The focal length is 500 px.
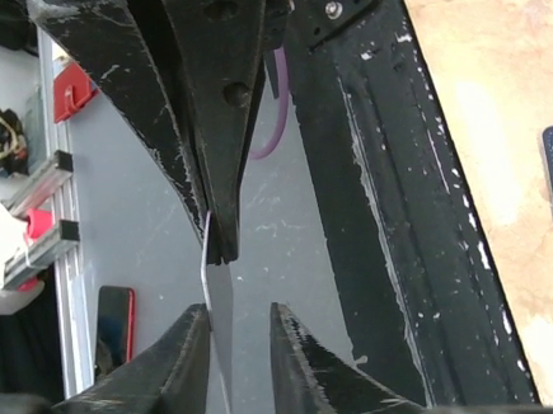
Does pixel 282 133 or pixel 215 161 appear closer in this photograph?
pixel 215 161

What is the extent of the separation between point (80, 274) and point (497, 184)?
0.55m

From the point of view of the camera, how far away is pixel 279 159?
1.444 ft

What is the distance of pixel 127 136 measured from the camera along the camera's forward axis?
0.62m

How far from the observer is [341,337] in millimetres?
372

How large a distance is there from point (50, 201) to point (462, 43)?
2.081ft

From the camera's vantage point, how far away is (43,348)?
944 millimetres

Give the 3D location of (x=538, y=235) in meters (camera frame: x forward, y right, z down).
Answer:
(0.300, 0.153, 0.017)

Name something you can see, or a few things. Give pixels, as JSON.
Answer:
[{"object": "pale credit card", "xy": [220, 320]}]

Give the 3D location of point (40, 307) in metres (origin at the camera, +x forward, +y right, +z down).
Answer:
(0.967, -0.478, 0.203)

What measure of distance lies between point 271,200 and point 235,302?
0.10 meters

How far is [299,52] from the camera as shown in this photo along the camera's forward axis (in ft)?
1.45

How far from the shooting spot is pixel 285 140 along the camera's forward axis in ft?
1.44

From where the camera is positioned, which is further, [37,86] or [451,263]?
[37,86]

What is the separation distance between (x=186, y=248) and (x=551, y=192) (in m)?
0.34

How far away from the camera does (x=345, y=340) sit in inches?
14.52

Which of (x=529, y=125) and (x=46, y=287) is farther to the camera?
(x=46, y=287)

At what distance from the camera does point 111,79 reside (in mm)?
132
